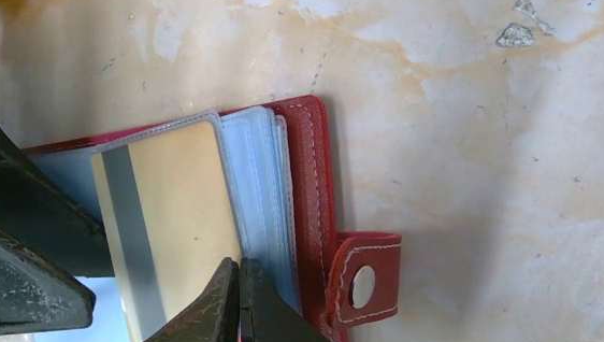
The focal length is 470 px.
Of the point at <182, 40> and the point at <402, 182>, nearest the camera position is the point at <402, 182>.
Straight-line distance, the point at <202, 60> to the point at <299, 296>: 85mm.
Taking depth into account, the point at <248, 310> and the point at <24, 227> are 114mm apart.
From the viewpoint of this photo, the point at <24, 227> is 165mm away.
